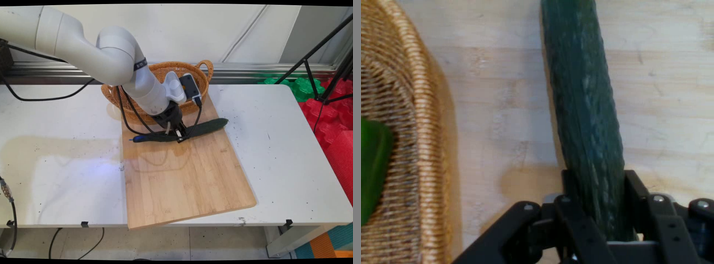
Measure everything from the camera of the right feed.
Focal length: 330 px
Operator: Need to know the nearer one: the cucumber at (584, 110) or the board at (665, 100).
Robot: The cucumber.
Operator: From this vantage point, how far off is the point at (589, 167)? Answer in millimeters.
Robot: About 159 mm.
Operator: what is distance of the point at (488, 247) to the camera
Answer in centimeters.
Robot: About 10.9 cm.
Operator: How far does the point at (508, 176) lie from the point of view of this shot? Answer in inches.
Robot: About 9.4 in.
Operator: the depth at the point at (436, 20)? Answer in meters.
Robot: About 0.274 m.
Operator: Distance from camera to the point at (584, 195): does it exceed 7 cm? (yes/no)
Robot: Yes.
